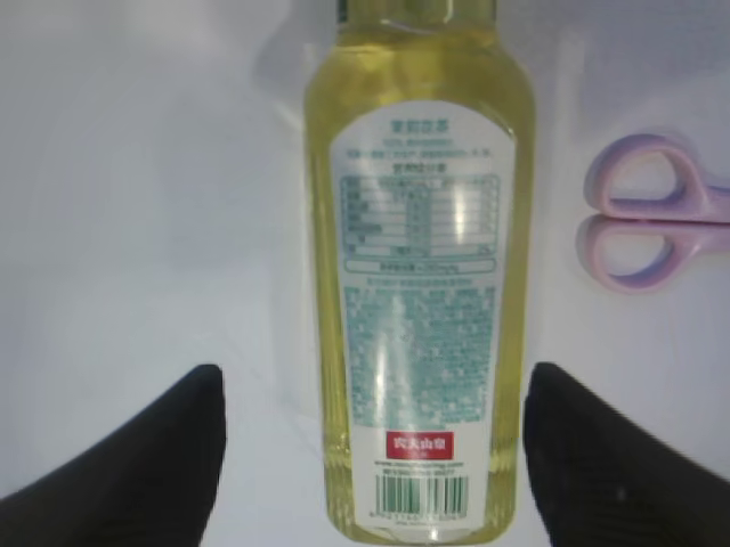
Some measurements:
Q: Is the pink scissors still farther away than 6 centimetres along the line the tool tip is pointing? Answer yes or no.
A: yes
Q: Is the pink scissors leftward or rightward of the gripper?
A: right
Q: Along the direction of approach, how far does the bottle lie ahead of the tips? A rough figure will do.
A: 3 centimetres
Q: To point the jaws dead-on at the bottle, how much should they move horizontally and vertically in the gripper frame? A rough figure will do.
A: 1 centimetre right, 6 centimetres up
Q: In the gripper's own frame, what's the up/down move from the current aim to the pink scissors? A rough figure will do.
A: 2 centimetres up
